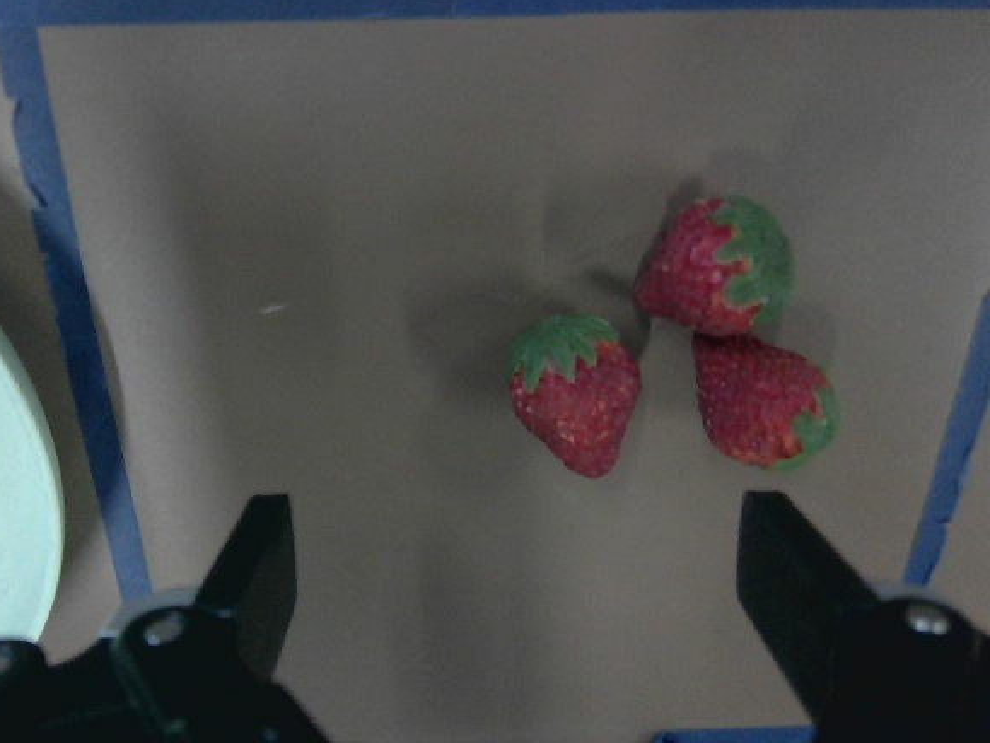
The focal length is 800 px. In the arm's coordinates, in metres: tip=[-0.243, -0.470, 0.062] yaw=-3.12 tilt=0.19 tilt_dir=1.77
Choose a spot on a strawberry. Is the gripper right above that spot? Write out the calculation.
Strawberry: pixel (574, 376)
Where the gripper would land: (496, 389)
Offset right in the image ≈ 0.015 m
Offset up in the image ≈ 0.017 m
Image right, in the arm's axes = (cos(yaw), sin(yaw)) = (cos(-3.12), sin(-3.12)) = (-1.000, -0.022)
Image up, in the arm's axes = (-sin(yaw), cos(yaw)) = (0.022, -1.000)
Move = offset right × image right + offset up × image up = 0.015 × (-1.000, -0.022) + 0.017 × (0.022, -1.000) = (-0.015, -0.017) m
Target = tip + move = (-0.243, -0.470) + (-0.015, -0.017) = (-0.258, -0.487) m
Length of the move = √((-0.015)² + (-0.017)²) = 0.023 m
Lined up (within 0.02 m)? 0.023 ≥ 0.02, so no
